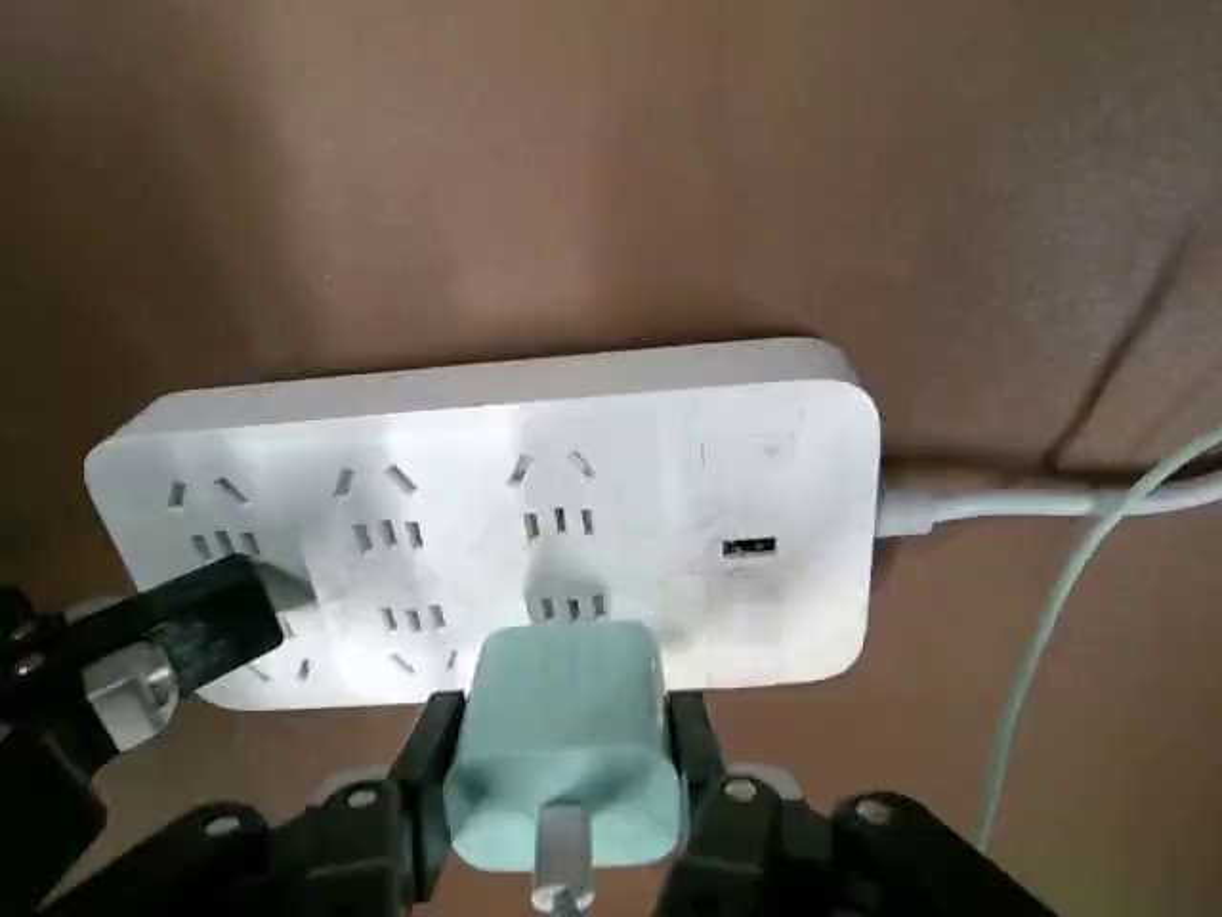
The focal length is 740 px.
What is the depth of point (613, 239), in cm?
16.9
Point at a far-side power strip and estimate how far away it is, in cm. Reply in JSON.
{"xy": [778, 619], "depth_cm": 18.5}
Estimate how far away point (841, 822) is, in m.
0.101
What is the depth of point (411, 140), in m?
0.159
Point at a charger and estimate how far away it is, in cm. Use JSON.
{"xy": [566, 669], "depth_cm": 14.4}
